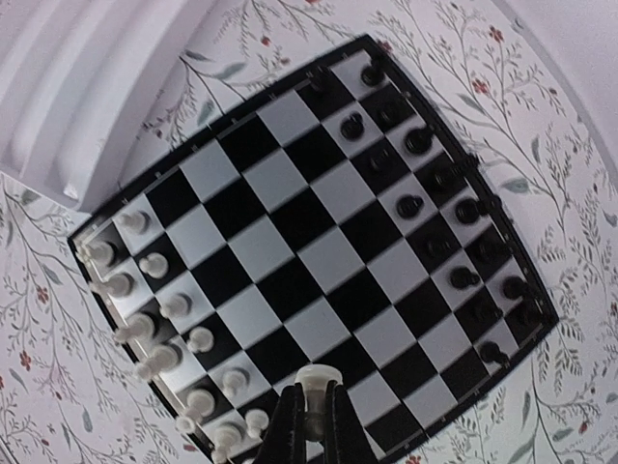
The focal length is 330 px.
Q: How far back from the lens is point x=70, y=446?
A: Approximately 203 mm.
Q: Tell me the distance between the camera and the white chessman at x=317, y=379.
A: The white chessman at x=317, y=379 sits about 92 mm away.
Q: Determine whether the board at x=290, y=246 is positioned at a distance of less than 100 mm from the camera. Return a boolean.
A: False
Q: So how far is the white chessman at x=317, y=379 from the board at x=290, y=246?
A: Somewhere around 121 mm.
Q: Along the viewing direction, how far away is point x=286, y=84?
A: It's about 217 mm away.
